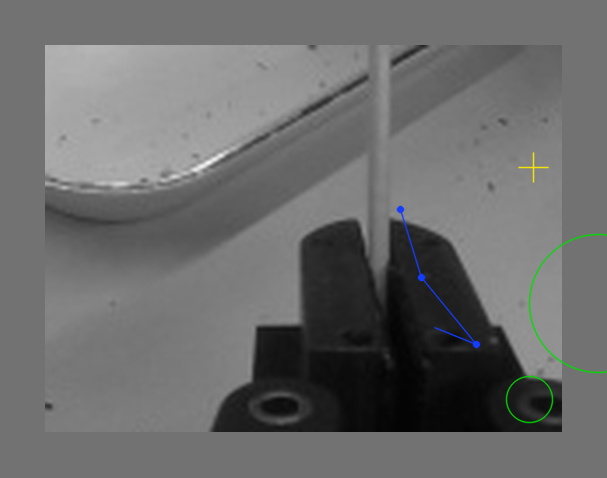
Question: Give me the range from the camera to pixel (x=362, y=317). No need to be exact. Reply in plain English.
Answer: Approximately 81mm.

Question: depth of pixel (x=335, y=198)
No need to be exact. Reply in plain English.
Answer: Roughly 162mm.

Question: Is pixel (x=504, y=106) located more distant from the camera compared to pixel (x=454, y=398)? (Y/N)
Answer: Y

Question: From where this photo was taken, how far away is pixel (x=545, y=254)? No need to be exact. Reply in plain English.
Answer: Pixel (x=545, y=254) sits about 164mm away.

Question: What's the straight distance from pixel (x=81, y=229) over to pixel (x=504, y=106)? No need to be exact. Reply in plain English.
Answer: I get 106mm.

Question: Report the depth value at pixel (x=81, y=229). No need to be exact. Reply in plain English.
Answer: The depth is 145mm.

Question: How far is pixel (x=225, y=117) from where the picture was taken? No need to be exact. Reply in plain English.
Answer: 164mm.

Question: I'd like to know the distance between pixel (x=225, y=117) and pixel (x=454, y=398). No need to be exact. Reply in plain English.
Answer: They're about 104mm apart.

